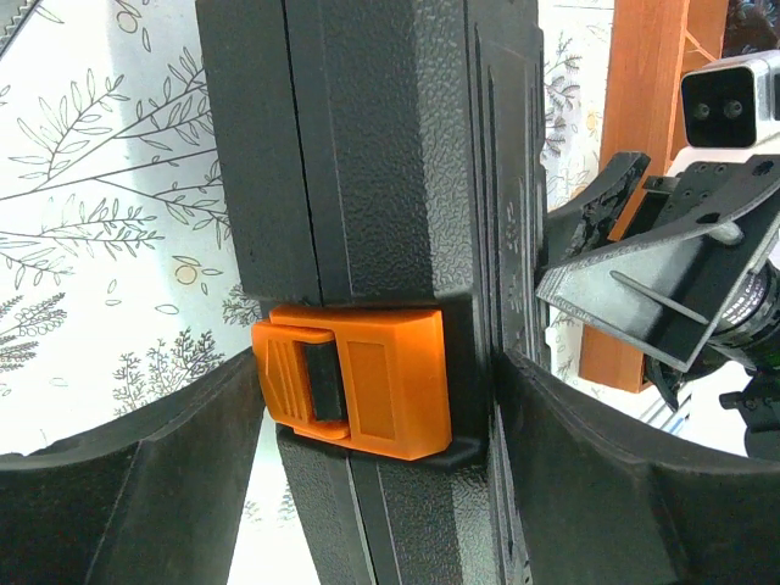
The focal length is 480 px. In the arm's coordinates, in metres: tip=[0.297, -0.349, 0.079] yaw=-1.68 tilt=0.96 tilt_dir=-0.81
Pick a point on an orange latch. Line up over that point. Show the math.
Orange latch: pixel (391, 350)
Spot straight below the gripper: (381, 358)
Error right in the picture ≈ -0.024 m, after correcting for the viewing angle (in raw pixels, the point is right of the landing spot)
Error up in the picture ≈ 0.015 m
Picture right, in the arm's axes = (cos(yaw), sin(yaw)) = (cos(-1.68), sin(-1.68)) = (-0.109, -0.994)
Picture up, in the arm's axes = (-sin(yaw), cos(yaw)) = (0.994, -0.109)
Move = error right × picture right + error up × picture up = -0.024 × (-0.109, -0.994) + 0.015 × (0.994, -0.109) = (0.018, 0.022) m
Target = tip + move = (0.297, -0.349) + (0.018, 0.022) = (0.315, -0.327) m
Length of the move = √(0.018² + 0.022²) = 0.028 m
Already lined up (within 0.02 m)? 0.028 ≥ 0.02, so no
